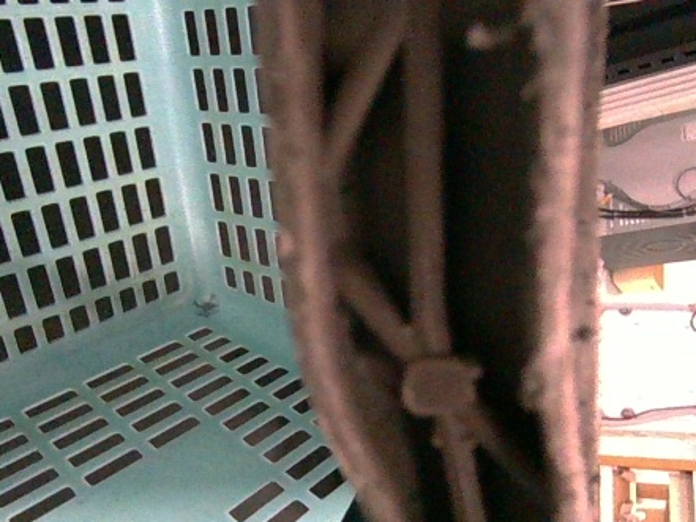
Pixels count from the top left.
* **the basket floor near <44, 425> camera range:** 0.30 m
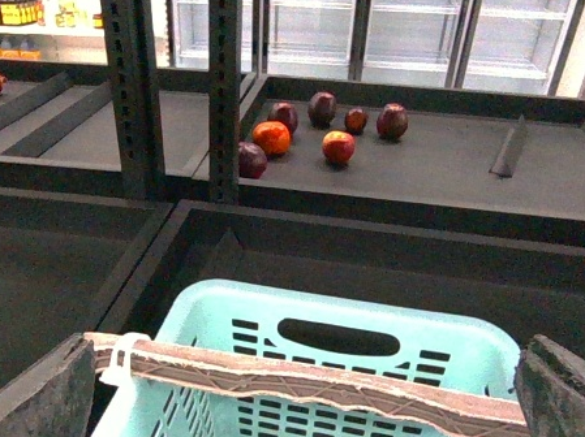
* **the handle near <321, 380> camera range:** 0.23 m
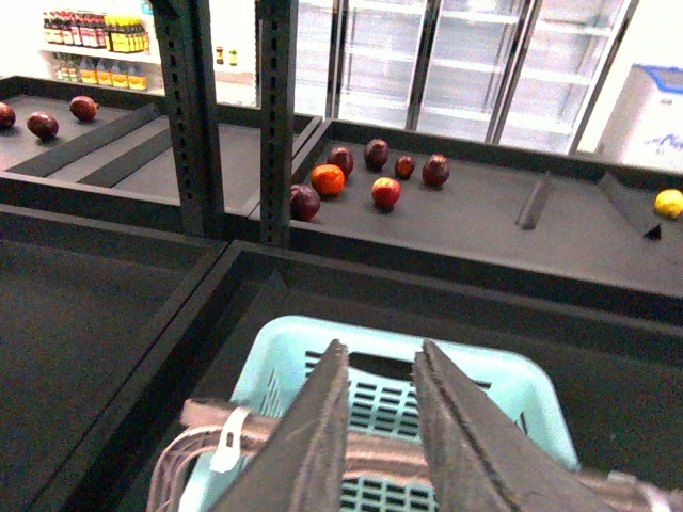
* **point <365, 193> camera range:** 1.17 m
